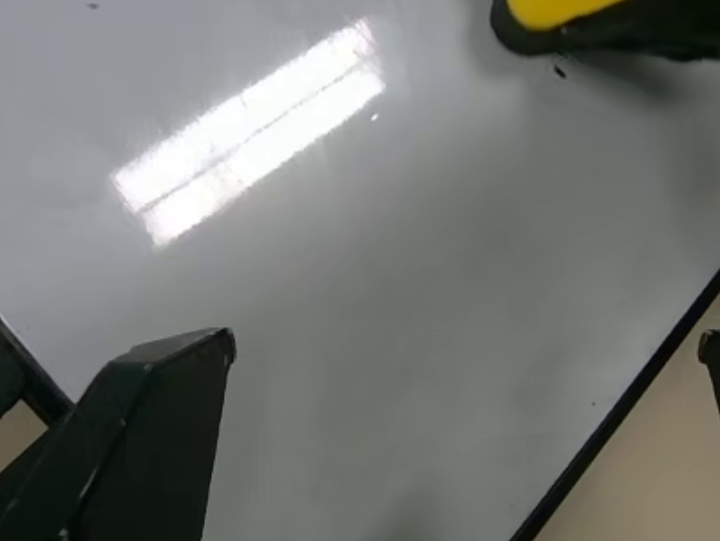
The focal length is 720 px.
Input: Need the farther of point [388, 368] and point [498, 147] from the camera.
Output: Point [498, 147] is the more distant one.
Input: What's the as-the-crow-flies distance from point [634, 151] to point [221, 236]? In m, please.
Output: About 0.114 m.
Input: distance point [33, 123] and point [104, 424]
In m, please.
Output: I'd say 0.081 m.
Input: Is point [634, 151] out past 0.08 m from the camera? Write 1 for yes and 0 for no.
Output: 1
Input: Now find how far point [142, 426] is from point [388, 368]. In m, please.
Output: Looks like 0.082 m.
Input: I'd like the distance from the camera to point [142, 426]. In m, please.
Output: Point [142, 426] sits about 0.072 m away.
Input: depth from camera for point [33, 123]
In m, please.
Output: 0.131 m, roughly.
